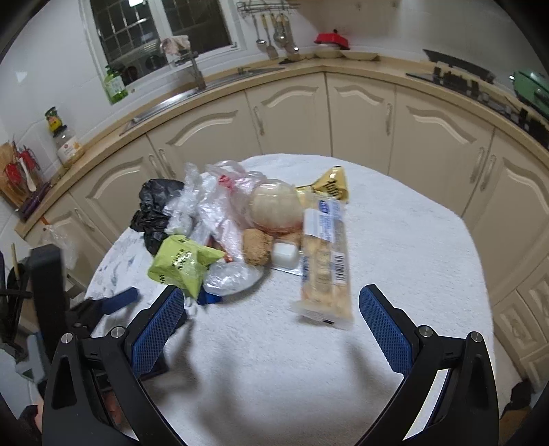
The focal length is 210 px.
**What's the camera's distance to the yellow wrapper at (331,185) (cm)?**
24.9 cm or so.

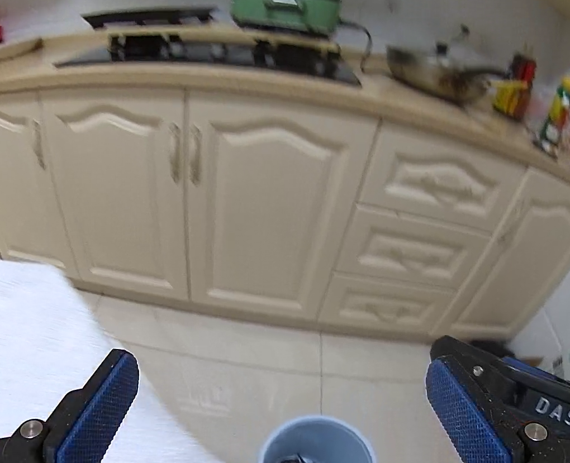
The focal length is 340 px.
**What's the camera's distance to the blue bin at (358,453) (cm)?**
76.0 cm or so.

